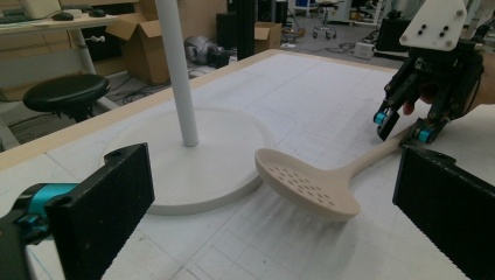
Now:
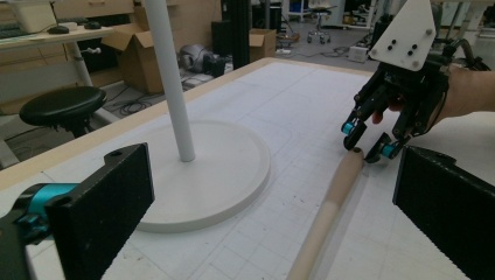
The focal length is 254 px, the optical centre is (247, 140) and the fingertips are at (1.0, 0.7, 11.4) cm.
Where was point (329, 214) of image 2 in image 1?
[333, 202]
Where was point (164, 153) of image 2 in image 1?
[166, 138]
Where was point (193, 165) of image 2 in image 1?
[196, 150]
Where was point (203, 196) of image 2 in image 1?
[206, 180]
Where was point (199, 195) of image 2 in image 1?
[201, 179]
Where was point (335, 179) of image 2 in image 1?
[340, 168]
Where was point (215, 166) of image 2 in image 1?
[218, 151]
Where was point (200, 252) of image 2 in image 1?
[201, 234]
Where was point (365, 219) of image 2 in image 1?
[369, 208]
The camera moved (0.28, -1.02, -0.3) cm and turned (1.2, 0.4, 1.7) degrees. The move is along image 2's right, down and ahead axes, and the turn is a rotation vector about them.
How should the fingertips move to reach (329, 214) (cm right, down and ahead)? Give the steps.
Same point in image 1: (333, 202)
Lens distortion: small
Without the rotation = (333, 202) rotated by (-1.2, -0.4, -1.7) degrees = (333, 205)
Disparity in y = 205 - 214 = -9 px, too small to triangulate
Depth ~ 24.7 cm
Right of the camera = (x - centre x) * depth / focal length = (329 - 247) * 24.7 / 254 = 8.0 cm
Down from the camera = (y - centre y) * depth / focal length = (214 - 140) * 24.7 / 254 = 7.2 cm
From the fingertips = (right, down, depth) - fingertips = (8.0, 7.2, 24.7) - (1.0, 0.7, 11.4) = (7.0, 6.5, 13.3) cm
Is that point where the fingertips would close? no
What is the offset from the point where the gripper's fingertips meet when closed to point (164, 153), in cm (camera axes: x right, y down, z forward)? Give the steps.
Same point in image 1: (166, 138)
Lens distortion: small
Without the rotation = (166, 138) rotated by (-1.2, -0.4, -1.7) degrees = (164, 146)
Disparity in y = 146 - 153 = -7 px, too small to triangulate
Depth ~ 32.9 cm
Right of the camera ~ -10.9 cm
Down from the camera ~ 1.7 cm
From the fingertips = (right, down, depth) - fingertips = (-10.9, 1.7, 32.9) - (1.0, 0.7, 11.4) = (-11.9, 1.0, 21.5) cm
Is that point where the fingertips would close? no
